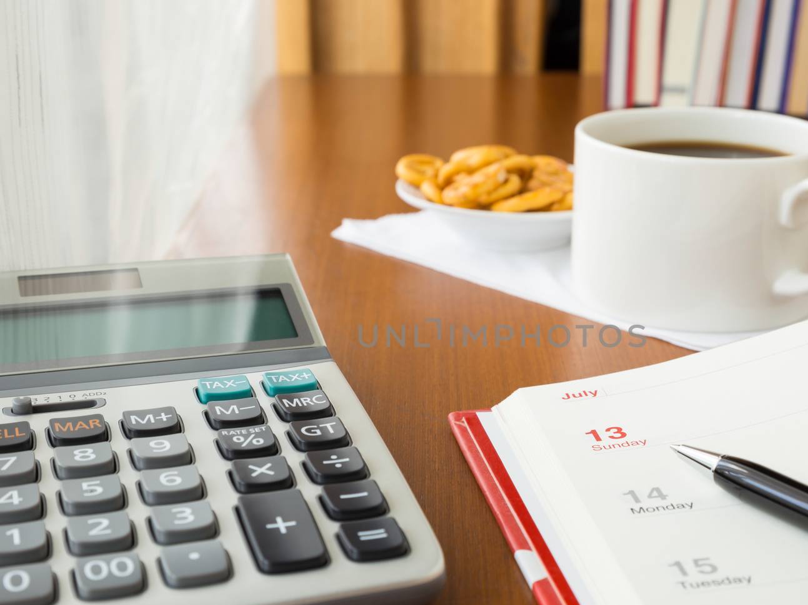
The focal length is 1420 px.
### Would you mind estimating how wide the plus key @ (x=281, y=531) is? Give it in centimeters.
Approx. 1.7 cm.

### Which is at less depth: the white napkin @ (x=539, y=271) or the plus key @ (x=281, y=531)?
The plus key.

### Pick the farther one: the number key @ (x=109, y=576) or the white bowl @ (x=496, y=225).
The white bowl.

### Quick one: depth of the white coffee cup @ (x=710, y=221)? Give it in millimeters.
Approx. 432 mm.

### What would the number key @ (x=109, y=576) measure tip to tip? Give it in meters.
Approx. 0.016 m.

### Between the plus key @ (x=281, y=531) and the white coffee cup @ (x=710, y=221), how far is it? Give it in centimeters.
Approx. 17.7 cm.

